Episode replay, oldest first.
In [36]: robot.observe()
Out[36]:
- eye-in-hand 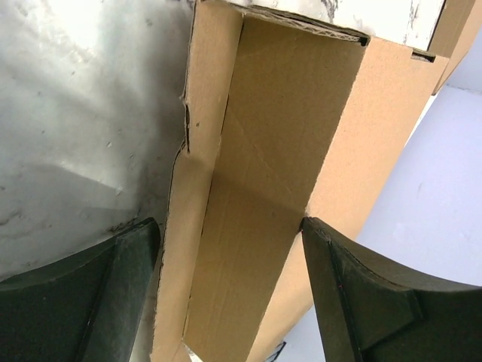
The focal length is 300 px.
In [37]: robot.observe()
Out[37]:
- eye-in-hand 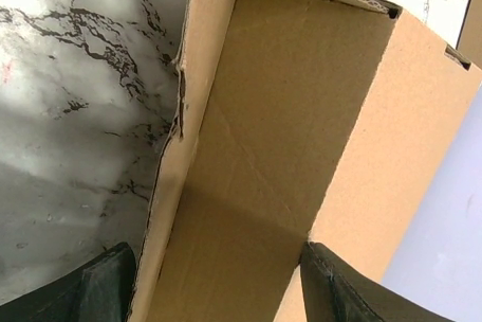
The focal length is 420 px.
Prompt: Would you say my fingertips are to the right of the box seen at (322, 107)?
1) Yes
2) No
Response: 2

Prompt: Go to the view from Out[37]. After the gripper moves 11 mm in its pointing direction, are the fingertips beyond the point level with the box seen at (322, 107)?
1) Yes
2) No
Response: 2

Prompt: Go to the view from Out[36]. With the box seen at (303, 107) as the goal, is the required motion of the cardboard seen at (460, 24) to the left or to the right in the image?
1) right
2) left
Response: 2

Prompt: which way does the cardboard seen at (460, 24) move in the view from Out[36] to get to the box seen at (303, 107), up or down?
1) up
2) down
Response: 2

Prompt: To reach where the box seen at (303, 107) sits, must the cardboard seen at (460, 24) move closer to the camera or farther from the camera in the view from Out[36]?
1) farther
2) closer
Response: 2

